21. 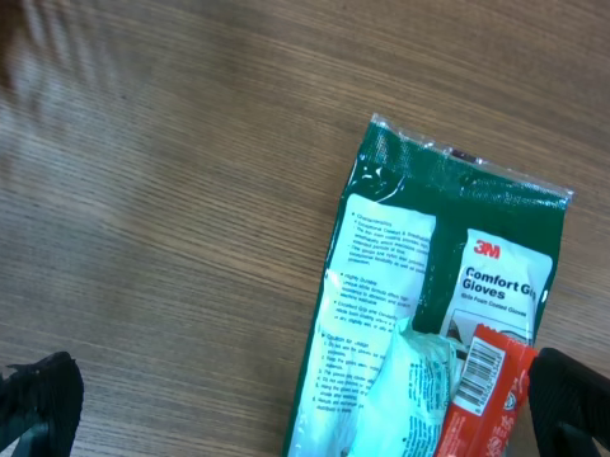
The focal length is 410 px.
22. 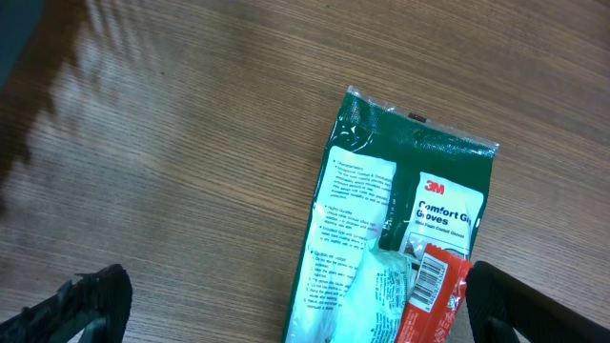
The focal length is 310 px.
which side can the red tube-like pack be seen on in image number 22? right
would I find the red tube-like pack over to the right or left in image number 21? right
